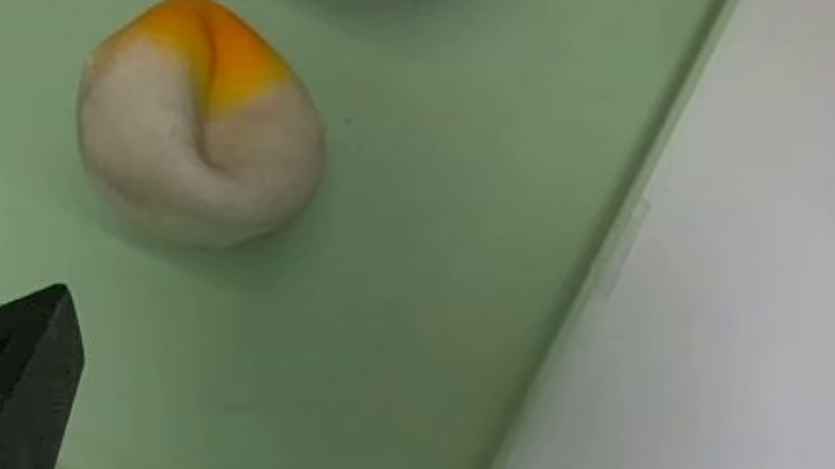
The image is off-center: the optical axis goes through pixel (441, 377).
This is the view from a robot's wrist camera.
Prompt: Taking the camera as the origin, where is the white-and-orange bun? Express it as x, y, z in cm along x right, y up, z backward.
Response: (-5.8, 6.2, -29.6)

